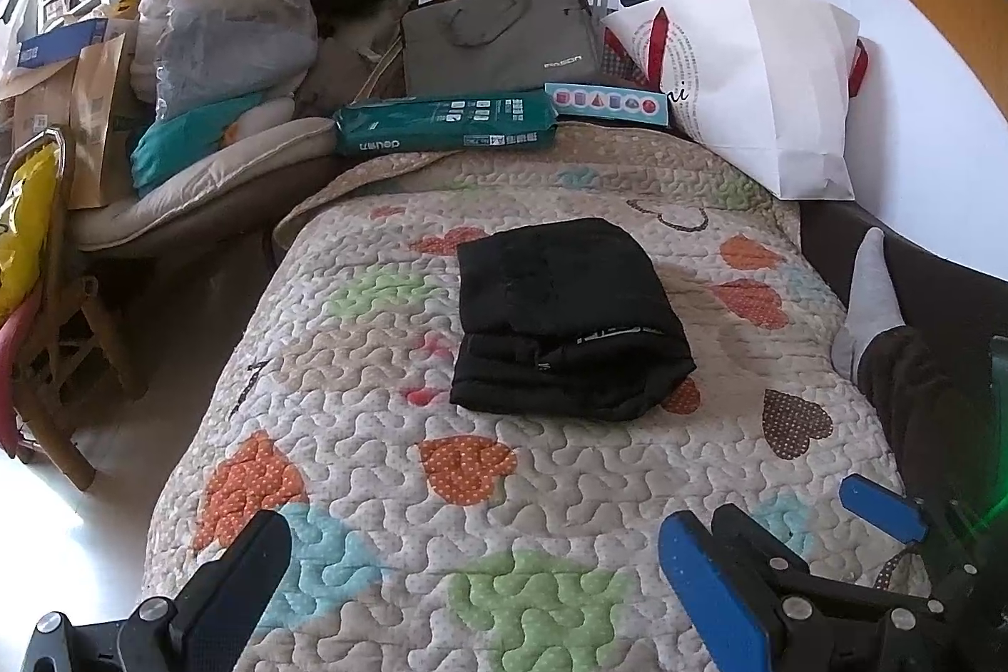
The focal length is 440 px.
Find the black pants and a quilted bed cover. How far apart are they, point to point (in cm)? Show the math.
Black pants: at (567, 319), depth ≈ 29.1 cm
Quilted bed cover: at (536, 513), depth ≈ 25.0 cm
Difference in the image plane ≈ 12.3 cm
Depth difference = 29.1 - 25.0 = 4.1 cm
Total distance = √(difference in the image plane² + depth difference²) = √(12.3² + 4.1²) = 13.0 cm
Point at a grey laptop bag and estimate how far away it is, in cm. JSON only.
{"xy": [499, 46], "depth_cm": 65.0}
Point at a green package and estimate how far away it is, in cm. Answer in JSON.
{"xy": [447, 123], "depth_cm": 54.9}
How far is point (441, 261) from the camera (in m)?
0.43
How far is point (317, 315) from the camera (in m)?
0.38
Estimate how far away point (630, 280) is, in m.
0.32
